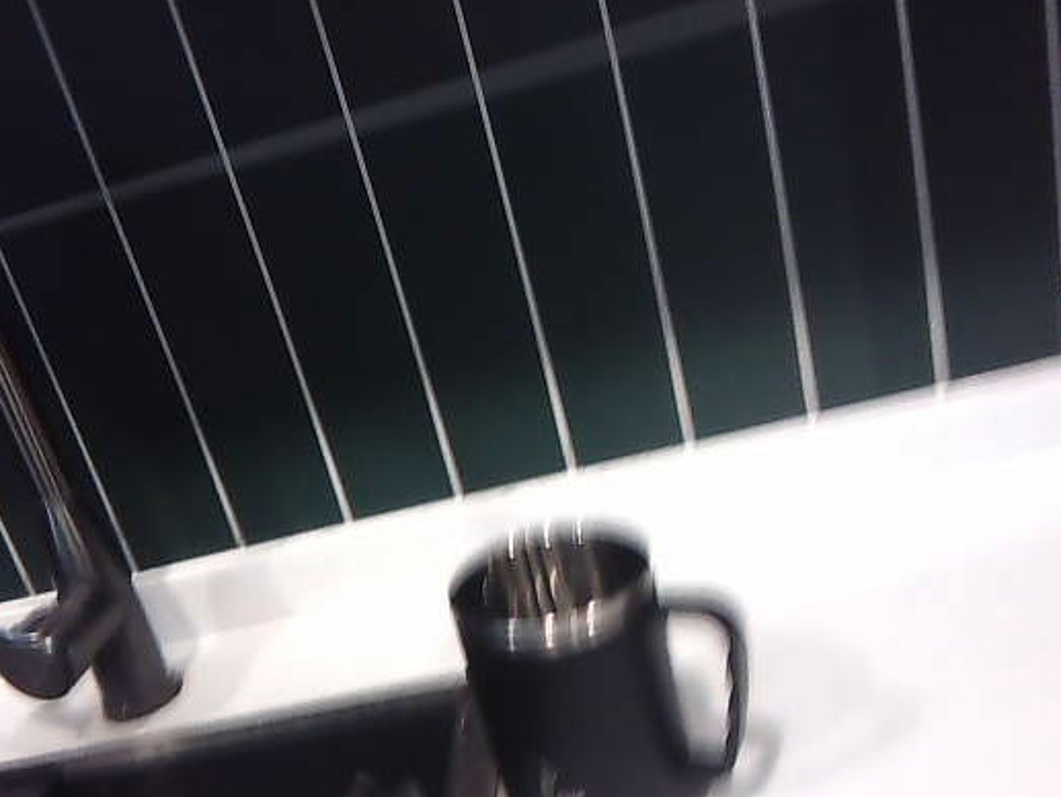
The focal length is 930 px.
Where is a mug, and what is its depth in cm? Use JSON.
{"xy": [585, 709], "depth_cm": 34.6}
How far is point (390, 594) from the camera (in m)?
0.629
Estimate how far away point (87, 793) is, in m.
0.525
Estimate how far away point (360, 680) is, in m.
0.547
